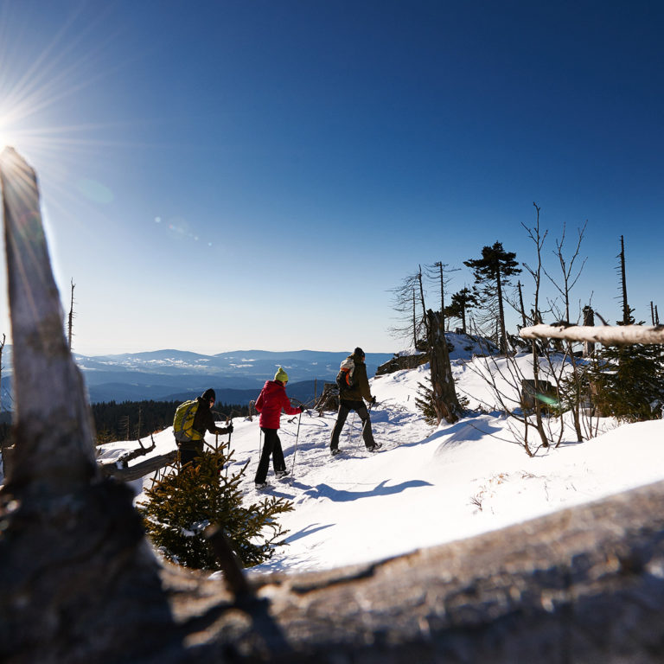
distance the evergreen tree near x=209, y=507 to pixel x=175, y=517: 0.33 meters.
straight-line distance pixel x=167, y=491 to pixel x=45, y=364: 2.73 meters.
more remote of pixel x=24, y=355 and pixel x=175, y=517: Pixel x=175, y=517.
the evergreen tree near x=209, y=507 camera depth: 3.83 meters.
